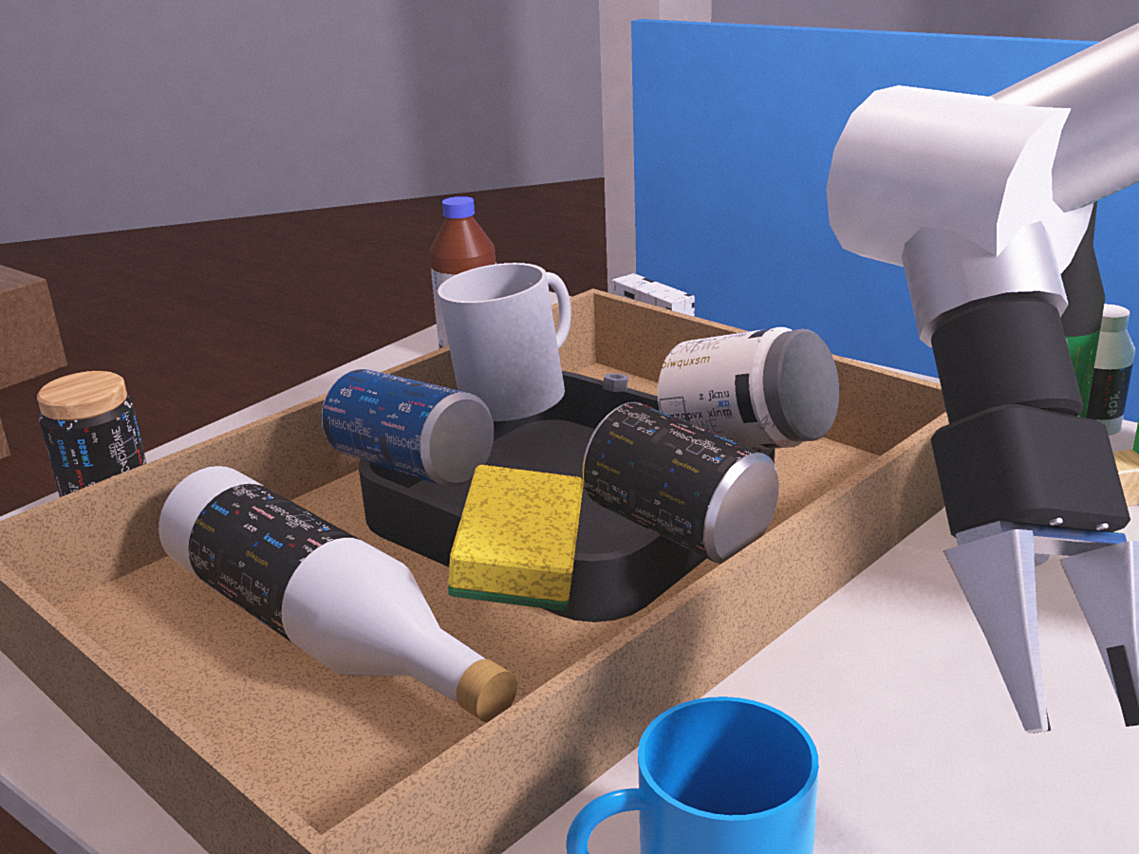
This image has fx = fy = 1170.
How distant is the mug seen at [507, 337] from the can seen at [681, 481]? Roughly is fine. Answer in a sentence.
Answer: A straight line from the can seen at [681, 481] to the mug seen at [507, 337] would be 23 cm long.
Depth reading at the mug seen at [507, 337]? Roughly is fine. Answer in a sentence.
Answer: The mug seen at [507, 337] is at a depth of 89 cm.
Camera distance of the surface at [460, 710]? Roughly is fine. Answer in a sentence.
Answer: The camera is separated from the surface at [460, 710] by 69 cm.
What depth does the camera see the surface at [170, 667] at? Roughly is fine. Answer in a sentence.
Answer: The surface at [170, 667] lies at roughly 74 cm from the camera.
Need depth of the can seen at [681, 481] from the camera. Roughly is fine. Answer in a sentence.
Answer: The can seen at [681, 481] sits 72 cm from the camera.
